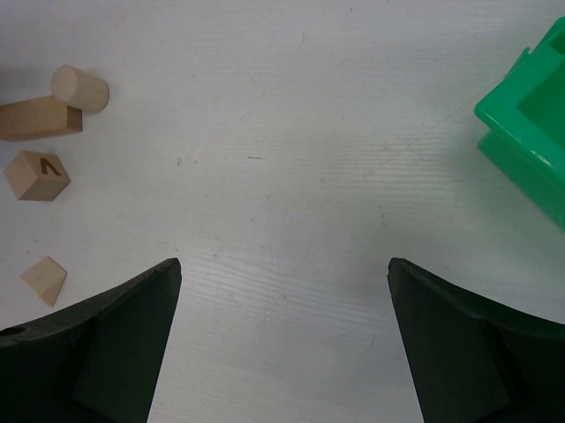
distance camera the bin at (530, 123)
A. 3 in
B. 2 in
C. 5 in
C
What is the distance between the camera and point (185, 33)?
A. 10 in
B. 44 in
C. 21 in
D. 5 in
A
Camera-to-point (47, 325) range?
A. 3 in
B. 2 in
A
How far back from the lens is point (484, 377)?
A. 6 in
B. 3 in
B
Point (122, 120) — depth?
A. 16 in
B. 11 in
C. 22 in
B
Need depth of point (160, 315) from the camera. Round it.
5 in
